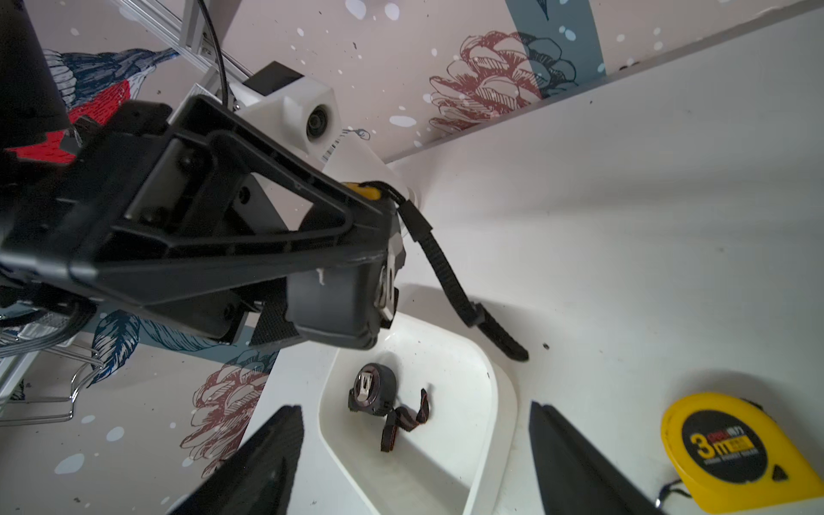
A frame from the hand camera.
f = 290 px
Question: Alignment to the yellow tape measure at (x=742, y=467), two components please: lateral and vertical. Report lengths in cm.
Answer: 18.7 cm right and 8.7 cm down

